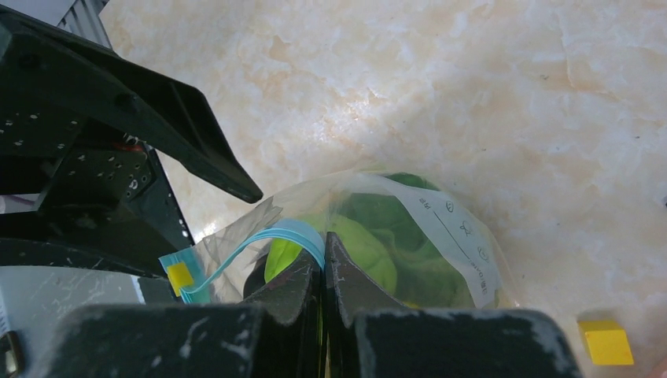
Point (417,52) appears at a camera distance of 13.9 inches.
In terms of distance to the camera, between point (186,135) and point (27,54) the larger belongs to point (186,135).
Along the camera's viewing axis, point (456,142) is 13.0 inches out.
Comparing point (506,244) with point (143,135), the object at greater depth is point (506,244).
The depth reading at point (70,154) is 6.7 inches.
